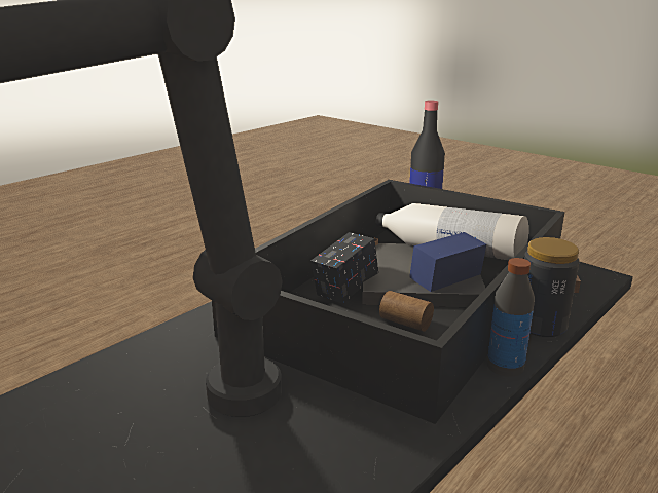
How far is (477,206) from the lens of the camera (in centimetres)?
132.7

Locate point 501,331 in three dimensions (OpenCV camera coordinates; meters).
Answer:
(0.252, 0.124, 0.906)

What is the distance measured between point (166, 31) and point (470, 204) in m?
0.875

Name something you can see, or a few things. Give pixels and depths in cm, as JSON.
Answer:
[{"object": "bottle", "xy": [452, 222], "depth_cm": 121.0}, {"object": "box", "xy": [344, 267], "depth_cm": 109.0}, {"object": "jar", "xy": [552, 283], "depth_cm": 98.6}, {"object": "block", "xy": [447, 261], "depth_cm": 110.2}]

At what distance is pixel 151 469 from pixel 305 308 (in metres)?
0.295

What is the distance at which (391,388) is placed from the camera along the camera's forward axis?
2.788 ft

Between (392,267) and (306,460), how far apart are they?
51.8 cm

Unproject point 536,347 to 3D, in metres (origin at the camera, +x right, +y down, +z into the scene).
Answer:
(0.335, 0.164, 1.001)

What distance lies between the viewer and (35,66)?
0.543 m

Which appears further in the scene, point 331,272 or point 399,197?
point 399,197

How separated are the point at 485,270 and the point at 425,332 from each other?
0.288m

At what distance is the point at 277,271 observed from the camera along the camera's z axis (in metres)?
0.796

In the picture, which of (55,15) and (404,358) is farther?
(404,358)

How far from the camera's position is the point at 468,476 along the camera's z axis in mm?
2012

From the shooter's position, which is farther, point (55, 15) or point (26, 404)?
point (26, 404)

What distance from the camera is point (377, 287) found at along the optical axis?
112.9 cm

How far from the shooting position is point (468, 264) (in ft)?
3.745

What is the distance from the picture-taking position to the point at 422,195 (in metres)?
1.393
